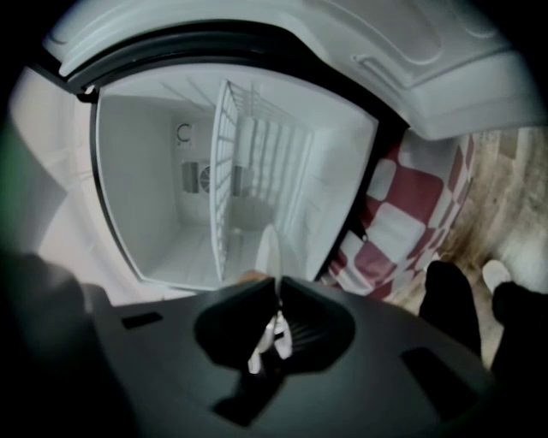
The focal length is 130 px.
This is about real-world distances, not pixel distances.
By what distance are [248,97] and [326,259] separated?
0.336m

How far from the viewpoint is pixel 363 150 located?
164 millimetres

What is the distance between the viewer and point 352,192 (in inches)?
7.56

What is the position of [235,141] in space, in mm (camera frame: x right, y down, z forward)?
(-108, -190, 294)

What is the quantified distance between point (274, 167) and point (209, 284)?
0.334m

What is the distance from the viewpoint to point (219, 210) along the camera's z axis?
0.211 metres

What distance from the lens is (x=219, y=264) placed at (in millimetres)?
237

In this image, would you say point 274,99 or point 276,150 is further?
point 276,150

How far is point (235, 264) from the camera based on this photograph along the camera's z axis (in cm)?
30.7

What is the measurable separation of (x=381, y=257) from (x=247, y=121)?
401mm

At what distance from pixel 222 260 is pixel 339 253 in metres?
0.263

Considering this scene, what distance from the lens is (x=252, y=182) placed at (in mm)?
356

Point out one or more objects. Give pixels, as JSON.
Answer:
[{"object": "pale round dish", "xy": [270, 252]}, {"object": "wire shelf", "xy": [227, 171]}]

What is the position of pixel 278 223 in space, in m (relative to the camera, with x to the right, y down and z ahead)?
(0.005, 0.027, 0.437)

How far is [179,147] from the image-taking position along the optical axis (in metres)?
0.266

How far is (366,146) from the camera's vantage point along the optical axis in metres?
0.158

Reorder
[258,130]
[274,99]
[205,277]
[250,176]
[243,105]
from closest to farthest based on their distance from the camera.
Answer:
[274,99], [243,105], [205,277], [258,130], [250,176]

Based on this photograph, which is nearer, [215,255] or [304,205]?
[215,255]
